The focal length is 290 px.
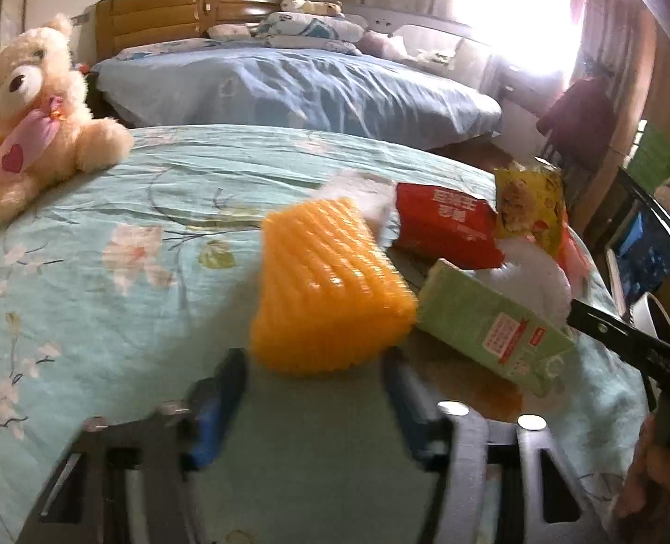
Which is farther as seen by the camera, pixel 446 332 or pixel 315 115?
pixel 315 115

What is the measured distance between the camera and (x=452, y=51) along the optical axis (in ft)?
4.60

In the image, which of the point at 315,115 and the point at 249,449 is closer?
the point at 249,449

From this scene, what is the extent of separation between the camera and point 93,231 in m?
0.16

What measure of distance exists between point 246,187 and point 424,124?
67.4 centimetres

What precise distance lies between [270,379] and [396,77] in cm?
75.2

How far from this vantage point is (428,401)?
77 millimetres

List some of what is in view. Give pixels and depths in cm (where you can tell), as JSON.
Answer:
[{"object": "yellow packet", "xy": [532, 202]}, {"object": "teddy bear", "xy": [31, 112]}, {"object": "red packet", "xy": [443, 225], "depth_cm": 16.6}, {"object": "teal floral bedspread", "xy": [148, 233], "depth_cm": 17.0}, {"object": "green carton", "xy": [489, 327], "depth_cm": 11.5}, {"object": "orange foam net", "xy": [326, 285]}]

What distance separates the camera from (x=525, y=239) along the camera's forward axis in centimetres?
14.9

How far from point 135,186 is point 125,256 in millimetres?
95

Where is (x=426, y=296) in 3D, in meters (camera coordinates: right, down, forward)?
(0.041, 0.010, 0.124)

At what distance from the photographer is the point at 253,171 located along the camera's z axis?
0.24 metres

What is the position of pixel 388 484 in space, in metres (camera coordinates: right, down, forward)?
(0.025, 0.091, 0.097)

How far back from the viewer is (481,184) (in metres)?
0.32

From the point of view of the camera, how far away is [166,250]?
0.16 metres

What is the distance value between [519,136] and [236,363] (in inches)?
110.04

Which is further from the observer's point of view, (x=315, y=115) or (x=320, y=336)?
(x=315, y=115)

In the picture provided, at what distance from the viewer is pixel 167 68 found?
461mm
